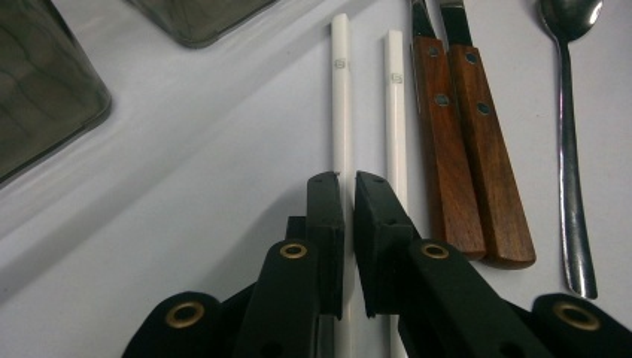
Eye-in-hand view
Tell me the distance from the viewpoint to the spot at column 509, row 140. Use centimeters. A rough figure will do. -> I'd estimate 14 cm.
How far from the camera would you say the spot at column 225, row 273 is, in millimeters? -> 101 mm or so.
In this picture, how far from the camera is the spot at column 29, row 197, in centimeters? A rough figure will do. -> 10 cm from the camera.
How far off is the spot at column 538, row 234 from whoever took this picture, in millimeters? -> The camera is 121 mm from the spot at column 538, row 234.
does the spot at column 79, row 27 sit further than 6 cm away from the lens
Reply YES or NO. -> YES
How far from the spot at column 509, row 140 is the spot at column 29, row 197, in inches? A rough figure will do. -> Best guess: 7 in.
